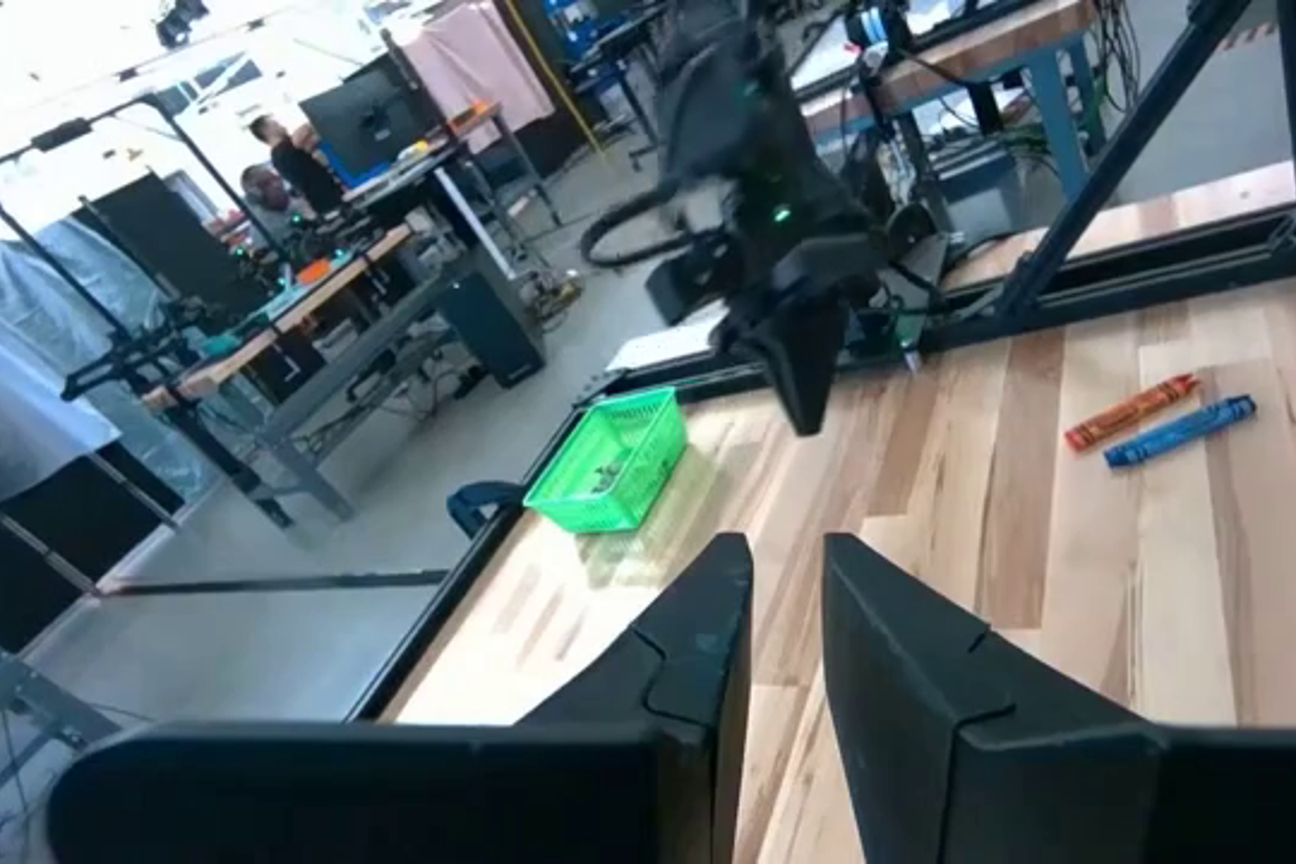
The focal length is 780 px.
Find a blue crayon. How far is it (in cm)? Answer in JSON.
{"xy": [1220, 416], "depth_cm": 48.1}
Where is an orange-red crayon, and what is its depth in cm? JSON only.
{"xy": [1172, 392], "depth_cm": 51.6}
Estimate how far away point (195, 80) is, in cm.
386.8
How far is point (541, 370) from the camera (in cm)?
390.2
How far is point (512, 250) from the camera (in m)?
4.788
